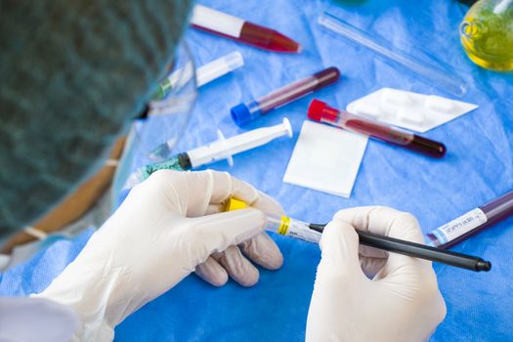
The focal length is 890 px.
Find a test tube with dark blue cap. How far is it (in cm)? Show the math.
Pixel: (283, 96)
Endpoints: (233, 118), (339, 71)
Span in the image = √((339 − 233)² + (118 − 71)²) = 116 px
True span ≈ 9.3 cm
Distance from the camera = focal length × true span ÷ span in the image = 890 × 9.3 ÷ 116 = 71.4 cm
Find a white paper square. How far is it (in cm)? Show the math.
Pixel: (325, 158)
Endpoints: (285, 171), (365, 146)
Span in the image = √((365 − 285)² + (171 − 146)²) = 84 px
True span ≈ 6.5 cm
Distance from the camera = focal length × true span ÷ span in the image = 890 × 6.5 ÷ 84 = 68.9 cm
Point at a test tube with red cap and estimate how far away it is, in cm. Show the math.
Pixel: (374, 129)
Endpoints: (308, 108), (445, 152)
Span in the image = √((445 − 308)² + (152 − 108)²) = 144 px
True span ≈ 11.1 cm
Distance from the camera = focal length × true span ÷ span in the image = 890 × 11.1 ÷ 144 = 68.6 cm
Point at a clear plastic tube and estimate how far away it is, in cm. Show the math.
Pixel: (399, 57)
Endpoints: (319, 18), (465, 90)
Span in the image = √((465 − 319)² + (90 − 18)²) = 163 px
True span ≈ 13.3 cm
Distance from the camera = focal length × true span ÷ span in the image = 890 × 13.3 ÷ 163 = 72.6 cm
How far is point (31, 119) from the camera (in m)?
0.416
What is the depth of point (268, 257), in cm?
63.2
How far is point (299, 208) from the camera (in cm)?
66.7
